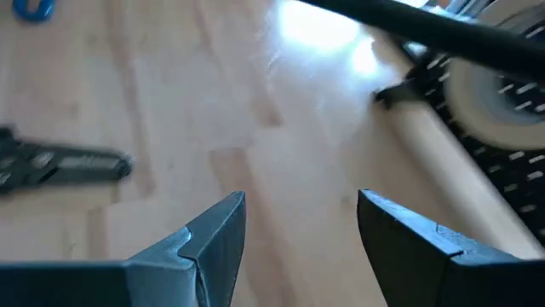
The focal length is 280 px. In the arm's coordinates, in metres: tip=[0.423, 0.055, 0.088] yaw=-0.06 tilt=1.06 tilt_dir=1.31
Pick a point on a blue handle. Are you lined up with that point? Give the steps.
Blue handle: at (38, 16)
Where the gripper would land if lowered straight down: (244, 271)
Error right in the image ~ -0.210 m
Error up in the image ~ 0.200 m
Image right, in the arm's axes = (cos(yaw), sin(yaw)) = (cos(-0.06), sin(-0.06)) = (0.998, -0.060)
Image up, in the arm's axes = (-sin(yaw), cos(yaw)) = (0.060, 0.998)
Move = error right * image right + error up * image up = -0.210 * (0.998, -0.060) + 0.200 * (0.060, 0.998) = (-0.198, 0.212) m
New position = tip + move = (0.423, 0.055) + (-0.198, 0.212) = (0.225, 0.267) m
Length of the move = sqrt((-0.198)**2 + 0.212**2) = 0.290 m
Lined up (within 0.02 m)? 0.290 >= 0.02, so no
